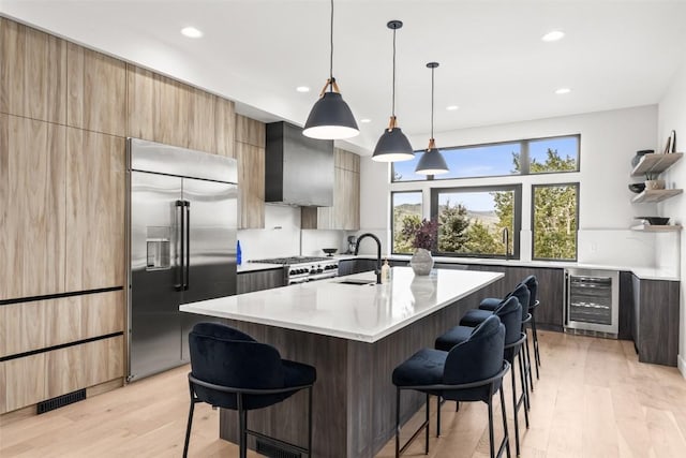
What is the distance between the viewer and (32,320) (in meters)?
2.94

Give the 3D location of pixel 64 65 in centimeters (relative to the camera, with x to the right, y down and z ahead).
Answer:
(-205, -120, 311)

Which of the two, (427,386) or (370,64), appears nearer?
(427,386)

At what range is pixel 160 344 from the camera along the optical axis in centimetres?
377

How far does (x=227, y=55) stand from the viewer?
406cm

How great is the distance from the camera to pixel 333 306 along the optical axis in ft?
7.72

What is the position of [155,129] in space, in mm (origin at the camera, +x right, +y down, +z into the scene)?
(-1665, -887, 3756)

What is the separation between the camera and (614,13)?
320cm

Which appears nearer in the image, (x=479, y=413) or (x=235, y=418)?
(x=235, y=418)

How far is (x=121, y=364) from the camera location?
11.5 feet

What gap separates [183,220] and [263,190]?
5.44 feet

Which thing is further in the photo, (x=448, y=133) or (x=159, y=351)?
(x=448, y=133)

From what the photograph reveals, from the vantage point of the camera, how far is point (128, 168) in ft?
11.5

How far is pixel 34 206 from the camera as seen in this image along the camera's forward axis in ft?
9.64

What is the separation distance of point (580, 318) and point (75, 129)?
5.74 meters

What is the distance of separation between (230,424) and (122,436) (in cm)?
71

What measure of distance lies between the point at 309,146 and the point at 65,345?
12.3 ft

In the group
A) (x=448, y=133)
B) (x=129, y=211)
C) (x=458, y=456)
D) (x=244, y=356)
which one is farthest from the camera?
(x=448, y=133)

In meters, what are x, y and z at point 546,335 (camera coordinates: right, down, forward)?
(2.60, 1.36, 5.40)

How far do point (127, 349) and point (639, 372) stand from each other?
4.60 metres

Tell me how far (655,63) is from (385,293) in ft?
12.1

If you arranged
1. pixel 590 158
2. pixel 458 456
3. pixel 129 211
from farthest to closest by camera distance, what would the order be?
pixel 590 158
pixel 129 211
pixel 458 456

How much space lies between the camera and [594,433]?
8.95 ft
